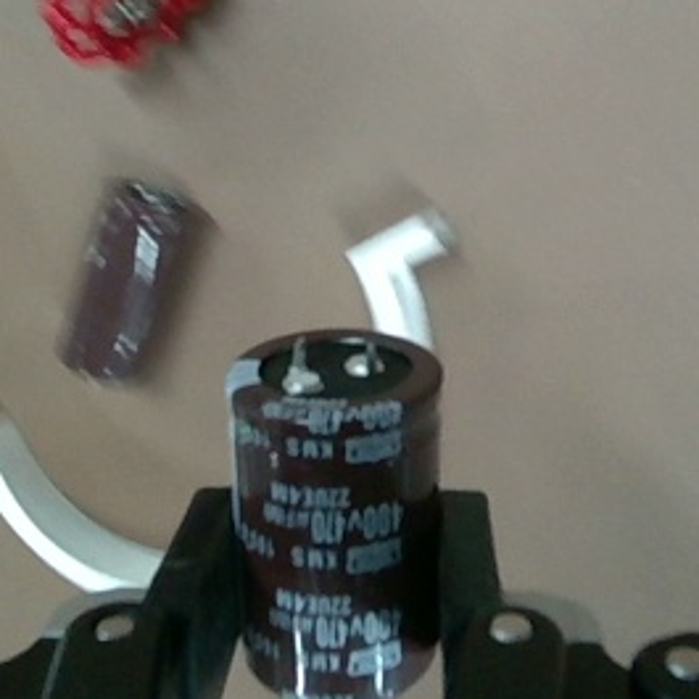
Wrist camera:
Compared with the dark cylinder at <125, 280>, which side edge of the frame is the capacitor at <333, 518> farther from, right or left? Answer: left
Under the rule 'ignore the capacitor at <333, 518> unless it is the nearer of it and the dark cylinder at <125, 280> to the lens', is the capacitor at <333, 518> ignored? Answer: no
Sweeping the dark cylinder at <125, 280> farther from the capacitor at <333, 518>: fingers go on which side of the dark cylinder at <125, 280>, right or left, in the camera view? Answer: right
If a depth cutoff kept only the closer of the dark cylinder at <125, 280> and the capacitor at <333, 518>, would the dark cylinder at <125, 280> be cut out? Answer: yes
